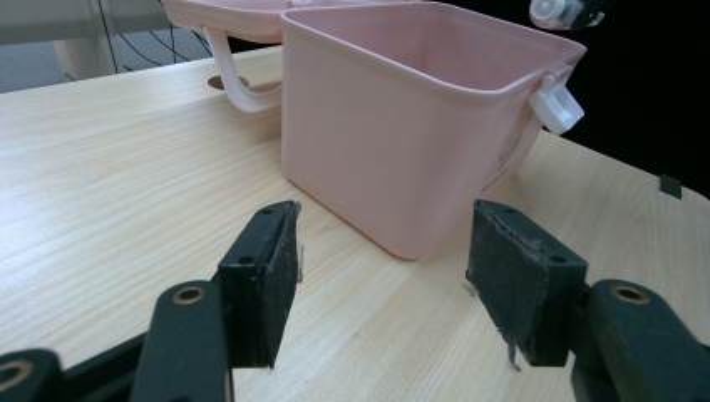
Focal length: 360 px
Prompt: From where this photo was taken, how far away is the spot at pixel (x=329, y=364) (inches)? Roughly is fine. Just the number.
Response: 7

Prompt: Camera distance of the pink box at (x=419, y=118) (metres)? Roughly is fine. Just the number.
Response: 0.19

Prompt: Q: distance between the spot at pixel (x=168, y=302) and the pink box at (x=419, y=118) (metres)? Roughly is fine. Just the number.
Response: 0.16

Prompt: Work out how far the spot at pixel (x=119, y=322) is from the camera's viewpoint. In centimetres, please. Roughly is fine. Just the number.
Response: 19

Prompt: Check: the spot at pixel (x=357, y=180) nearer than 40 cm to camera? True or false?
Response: True.

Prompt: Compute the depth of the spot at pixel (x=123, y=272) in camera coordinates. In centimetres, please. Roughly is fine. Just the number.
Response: 21

